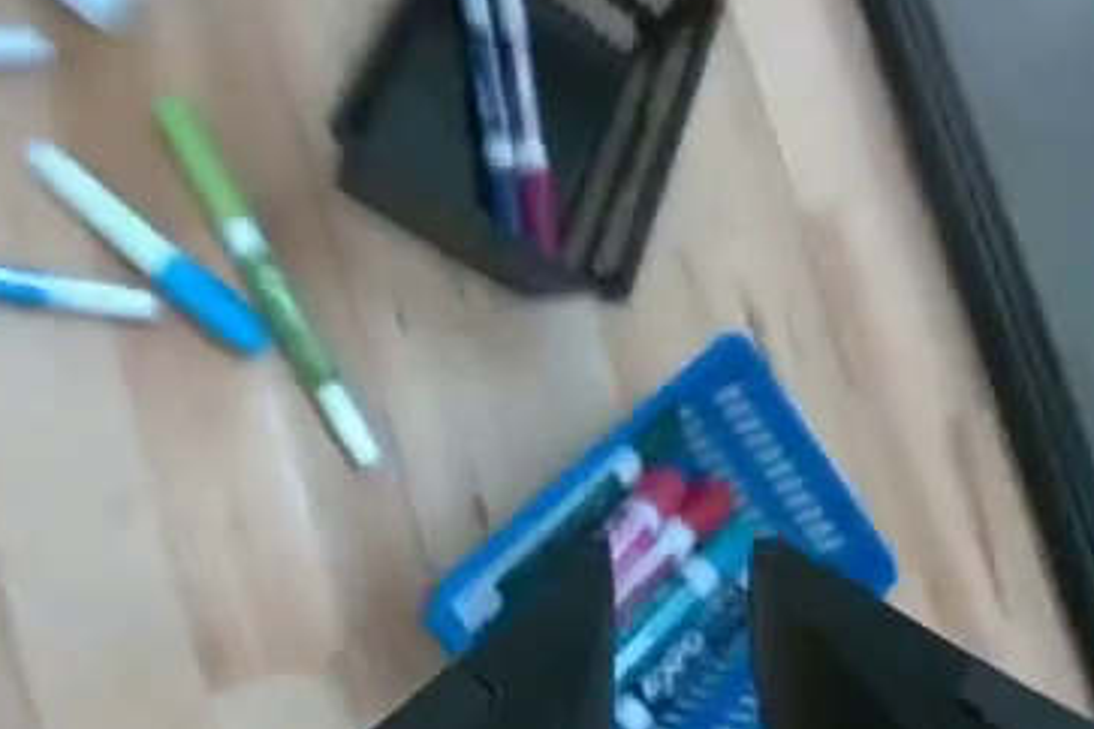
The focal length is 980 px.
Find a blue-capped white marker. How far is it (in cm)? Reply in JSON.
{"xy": [179, 275], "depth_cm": 30.1}
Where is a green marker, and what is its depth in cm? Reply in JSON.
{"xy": [227, 212], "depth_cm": 31.4}
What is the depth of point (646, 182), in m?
0.355
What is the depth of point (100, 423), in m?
0.290
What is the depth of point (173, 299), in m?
0.306
